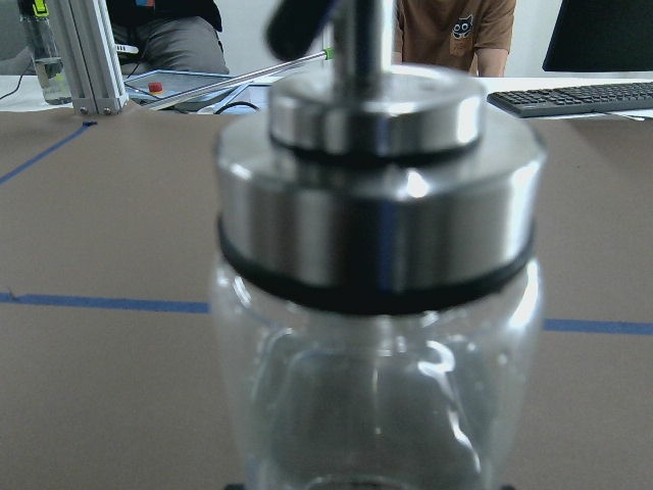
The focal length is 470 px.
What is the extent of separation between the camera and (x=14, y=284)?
0.32 m

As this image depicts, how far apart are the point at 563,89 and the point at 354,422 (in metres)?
1.12

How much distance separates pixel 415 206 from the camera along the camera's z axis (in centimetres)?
13.9

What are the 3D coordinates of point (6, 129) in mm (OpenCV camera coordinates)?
(-405, -144, 593)

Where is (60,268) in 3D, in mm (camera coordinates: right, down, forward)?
(-188, 18, 332)

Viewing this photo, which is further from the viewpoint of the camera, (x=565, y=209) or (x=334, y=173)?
(x=565, y=209)

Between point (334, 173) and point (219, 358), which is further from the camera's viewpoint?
point (219, 358)

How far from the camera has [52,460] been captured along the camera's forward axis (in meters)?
0.21

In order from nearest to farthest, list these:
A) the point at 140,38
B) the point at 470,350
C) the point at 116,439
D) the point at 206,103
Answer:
the point at 470,350, the point at 116,439, the point at 206,103, the point at 140,38

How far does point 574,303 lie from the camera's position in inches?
11.61

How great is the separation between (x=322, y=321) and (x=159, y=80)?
3.684 feet

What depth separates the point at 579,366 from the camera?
250 millimetres

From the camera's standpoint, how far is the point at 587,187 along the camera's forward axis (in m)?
0.44

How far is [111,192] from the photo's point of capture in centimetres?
43.6

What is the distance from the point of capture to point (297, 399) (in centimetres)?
15.1

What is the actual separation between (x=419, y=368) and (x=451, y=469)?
5.3 centimetres

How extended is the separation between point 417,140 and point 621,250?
27.4cm

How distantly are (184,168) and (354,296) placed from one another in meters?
0.39

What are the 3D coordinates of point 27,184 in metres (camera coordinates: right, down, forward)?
(-0.289, -0.057, 0.453)

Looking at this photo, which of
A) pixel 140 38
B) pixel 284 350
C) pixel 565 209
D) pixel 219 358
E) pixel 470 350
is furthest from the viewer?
pixel 140 38

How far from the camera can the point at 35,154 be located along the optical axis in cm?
51.8

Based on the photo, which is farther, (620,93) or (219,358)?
(620,93)

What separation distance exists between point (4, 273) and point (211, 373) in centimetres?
18.8
